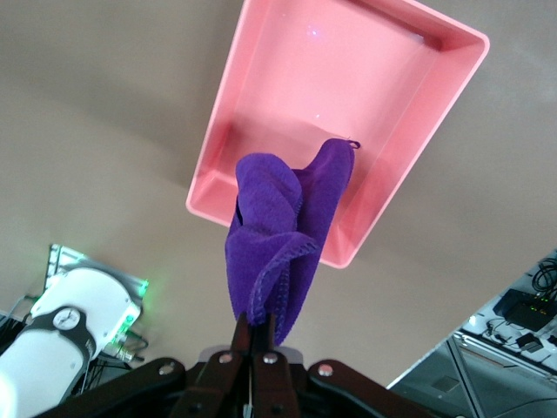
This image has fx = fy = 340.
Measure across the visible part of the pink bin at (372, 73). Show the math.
Real size ≈ 24.0 cm
Opposite edges: (223, 76), (420, 151)
Apparent size = √((420 − 223)² + (151 − 76)²) = 211 px
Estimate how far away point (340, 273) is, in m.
0.61
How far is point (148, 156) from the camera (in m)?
0.53
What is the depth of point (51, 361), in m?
0.52
